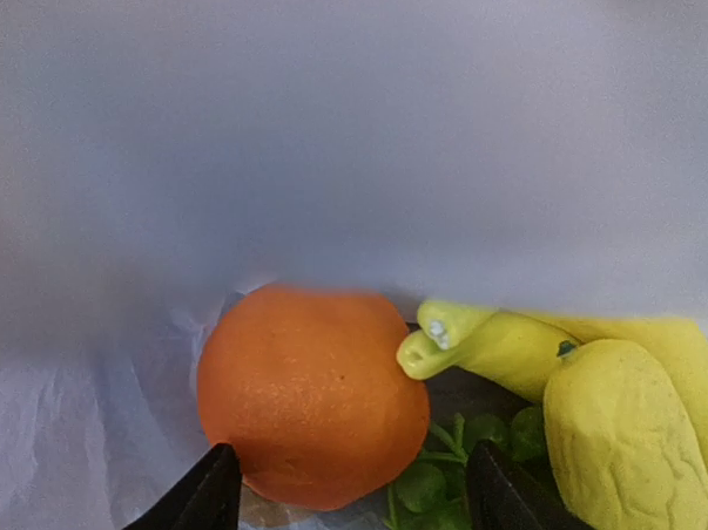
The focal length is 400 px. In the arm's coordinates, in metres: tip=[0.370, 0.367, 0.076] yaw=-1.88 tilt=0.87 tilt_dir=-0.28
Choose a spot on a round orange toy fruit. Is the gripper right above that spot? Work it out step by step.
Round orange toy fruit: at (307, 391)
Going straight down, the gripper lands at: (353, 466)
Offset right in the picture: about -0.011 m
Offset up in the picture: about 0.020 m
Picture right, in the arm's axes = (cos(yaw), sin(yaw)) = (cos(-1.88), sin(-1.88)) = (-0.304, -0.953)
Picture up, in the arm's axes = (-sin(yaw), cos(yaw)) = (0.953, -0.304)
Move = offset right * picture right + offset up * picture up = -0.011 * (-0.304, -0.953) + 0.020 * (0.953, -0.304) = (0.022, 0.004) m
Target = tip + move = (0.370, 0.367) + (0.022, 0.004) = (0.392, 0.371) m
Distance to move = sqrt(0.022^2 + 0.004^2) = 0.022 m
Lined up (within 0.02 m)? 0.022 >= 0.02, so no
